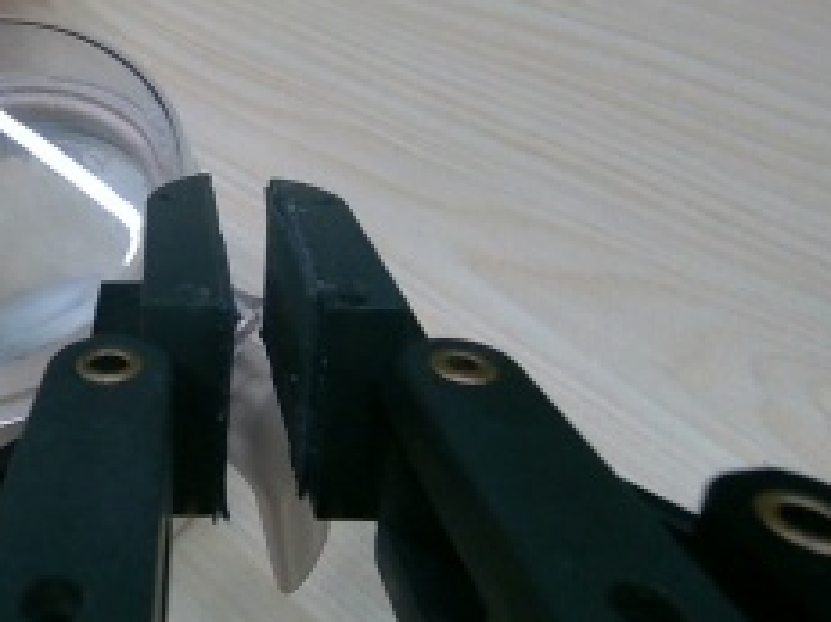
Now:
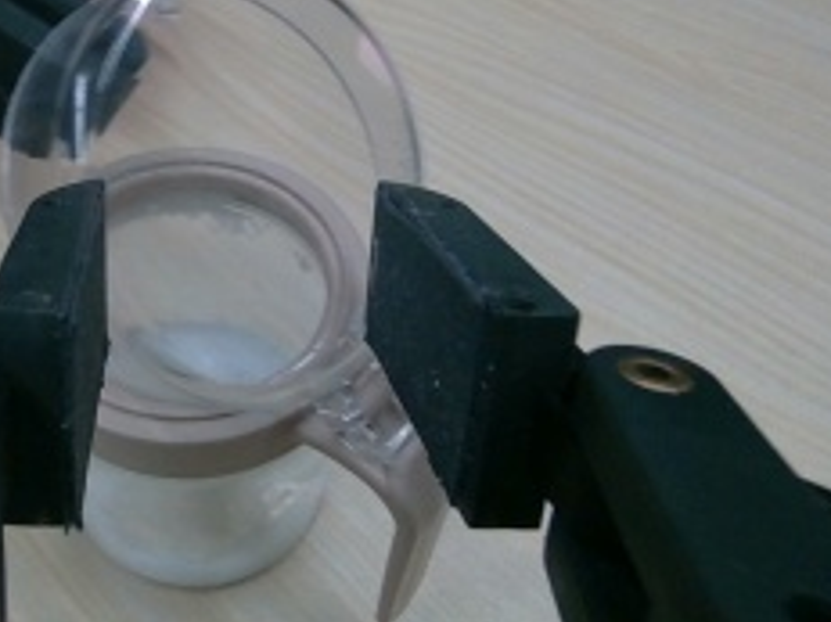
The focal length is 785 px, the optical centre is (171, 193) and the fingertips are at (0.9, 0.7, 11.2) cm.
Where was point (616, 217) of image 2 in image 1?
[529, 102]
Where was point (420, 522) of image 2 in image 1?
[282, 499]
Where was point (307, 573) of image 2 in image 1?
[215, 541]
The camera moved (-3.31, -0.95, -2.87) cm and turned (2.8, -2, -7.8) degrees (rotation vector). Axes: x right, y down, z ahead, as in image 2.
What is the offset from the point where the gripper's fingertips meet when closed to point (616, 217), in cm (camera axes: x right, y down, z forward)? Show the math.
Match in image 1: (529, 102)
Lens distortion: small
Corrected for the turn = (529, 102) rotated by (-2.8, 2, 7.8) degrees = (568, 191)
Disparity in x = 568 - 616 = -48 px
Pixels from centre = 568 - 171 = 397 px
Depth = (focal length * move right - pixels from centre * move ahead) / disparity = (785 * (-3.31) - 397 * (-2.87)) / (-48) = (-2598.35 - (-1139.39)) / (-48) = -1458.96 / (-48) = 30.4 cm
Right of the camera ~ 17.4 cm
Down from the camera ~ 0.9 cm
Offset = (right, down, depth) - fingertips = (17.4, 0.9, 30.4) - (0.9, 0.7, 11.2) = (16.5, 0.2, 19.2) cm
Between the fingers? no
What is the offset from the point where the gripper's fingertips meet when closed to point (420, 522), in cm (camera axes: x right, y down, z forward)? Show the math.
Match in image 1: (282, 499)
Lens distortion: small
Corrected for the turn = (282, 499) rotated by (-2.8, 2, 7.8) degrees = (266, 560)
Disparity in x = 266 - 420 = -154 px
Pixels from centre = 266 - 171 = 95 px
Depth = (focal length * move right - pixels from centre * move ahead) / disparity = (785 * (-3.31) - 95 * (-2.87)) / (-154) = (-2598.35 - (-272.65)) / (-154) = -2325.7 / (-154) = 15.1 cm
Right of the camera = (x - centre x) * depth / focal length = (420 - 171) * 15.1 / 785 = 4.8 cm
Down from the camera = (y - centre y) * depth / focal length = (522 - 193) * 15.1 / 785 = 6.3 cm
Offset = (right, down, depth) - fingertips = (4.8, 6.3, 15.1) - (0.9, 0.7, 11.2) = (3.9, 5.6, 3.9) cm
Between the fingers? no
